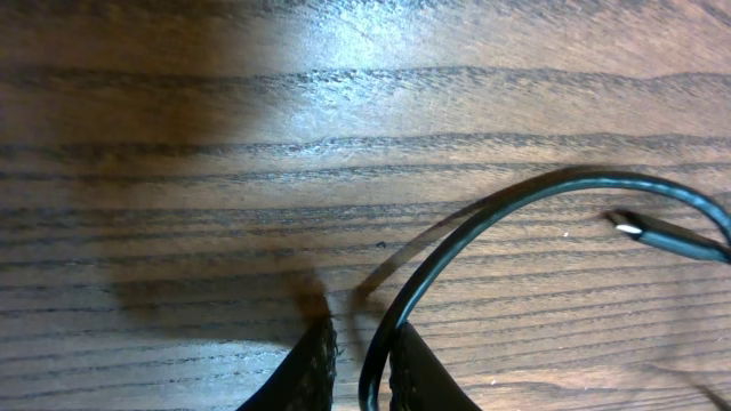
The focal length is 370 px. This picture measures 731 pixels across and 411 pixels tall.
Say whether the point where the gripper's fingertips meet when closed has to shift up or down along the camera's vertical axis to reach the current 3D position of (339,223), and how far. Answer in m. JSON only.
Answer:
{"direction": "up", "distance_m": 0.030}

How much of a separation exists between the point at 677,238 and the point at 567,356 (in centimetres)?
5.8

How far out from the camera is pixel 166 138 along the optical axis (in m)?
0.067

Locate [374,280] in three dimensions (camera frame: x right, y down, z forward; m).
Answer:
(0.002, 0.019, 0.095)

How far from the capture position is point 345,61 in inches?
2.82

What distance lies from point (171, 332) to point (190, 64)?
0.188 ft

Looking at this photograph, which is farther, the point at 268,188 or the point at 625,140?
the point at 625,140

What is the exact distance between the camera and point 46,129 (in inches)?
2.38

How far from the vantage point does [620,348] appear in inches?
5.93

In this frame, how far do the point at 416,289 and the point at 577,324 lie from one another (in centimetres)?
7.7

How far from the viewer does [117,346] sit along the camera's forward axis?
7.9cm

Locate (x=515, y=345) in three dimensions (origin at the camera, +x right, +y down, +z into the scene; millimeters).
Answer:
(51, 47, 126)

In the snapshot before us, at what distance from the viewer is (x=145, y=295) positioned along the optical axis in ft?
0.252

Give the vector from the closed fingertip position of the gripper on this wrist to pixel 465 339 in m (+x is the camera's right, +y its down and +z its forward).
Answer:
(0.032, 0.008, 0.020)

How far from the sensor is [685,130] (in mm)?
112

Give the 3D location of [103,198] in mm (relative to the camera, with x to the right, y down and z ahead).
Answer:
(-48, -2, 67)

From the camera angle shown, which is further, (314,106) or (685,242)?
(685,242)

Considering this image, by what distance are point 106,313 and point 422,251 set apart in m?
0.072

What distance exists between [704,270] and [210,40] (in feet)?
0.626

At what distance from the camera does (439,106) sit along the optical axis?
0.082 meters

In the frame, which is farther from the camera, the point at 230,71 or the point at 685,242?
the point at 685,242

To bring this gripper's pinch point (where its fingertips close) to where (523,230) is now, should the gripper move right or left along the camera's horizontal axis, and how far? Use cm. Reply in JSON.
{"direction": "right", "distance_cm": 4.6}

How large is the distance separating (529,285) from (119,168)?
0.368ft

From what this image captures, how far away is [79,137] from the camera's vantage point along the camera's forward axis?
62 millimetres

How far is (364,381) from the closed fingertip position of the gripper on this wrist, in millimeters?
16

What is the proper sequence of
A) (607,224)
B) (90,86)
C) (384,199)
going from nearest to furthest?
(90,86), (384,199), (607,224)

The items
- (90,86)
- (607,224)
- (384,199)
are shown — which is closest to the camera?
(90,86)
